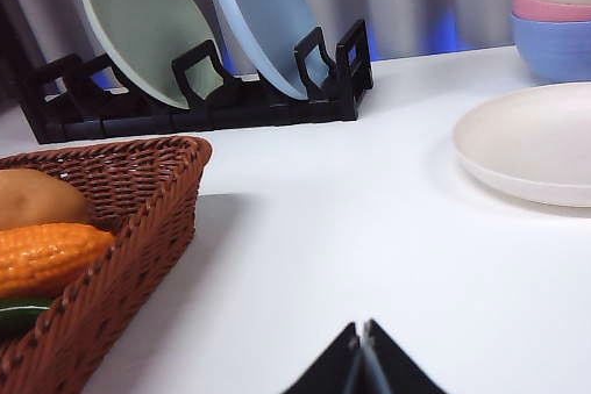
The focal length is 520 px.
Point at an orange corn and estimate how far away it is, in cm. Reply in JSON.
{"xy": [34, 259], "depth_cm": 31.4}
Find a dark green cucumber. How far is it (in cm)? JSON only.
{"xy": [8, 317], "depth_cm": 29.8}
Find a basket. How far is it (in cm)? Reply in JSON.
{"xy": [140, 184], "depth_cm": 41.3}
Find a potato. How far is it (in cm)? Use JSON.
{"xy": [21, 195], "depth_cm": 34.0}
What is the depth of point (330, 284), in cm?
33.5
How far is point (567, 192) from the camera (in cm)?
34.0
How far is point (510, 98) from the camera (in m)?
0.483
